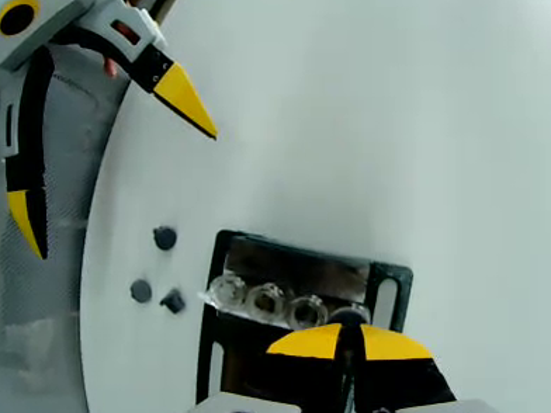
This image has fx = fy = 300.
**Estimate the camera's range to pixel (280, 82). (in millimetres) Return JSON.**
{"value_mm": 230}

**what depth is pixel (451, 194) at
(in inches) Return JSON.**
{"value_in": 7.1}

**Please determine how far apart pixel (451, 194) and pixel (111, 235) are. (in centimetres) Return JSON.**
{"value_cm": 29.2}

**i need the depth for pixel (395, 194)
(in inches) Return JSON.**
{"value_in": 7.5}

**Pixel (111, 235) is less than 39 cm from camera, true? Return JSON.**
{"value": true}

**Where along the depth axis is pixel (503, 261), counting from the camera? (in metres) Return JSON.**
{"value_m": 0.161}

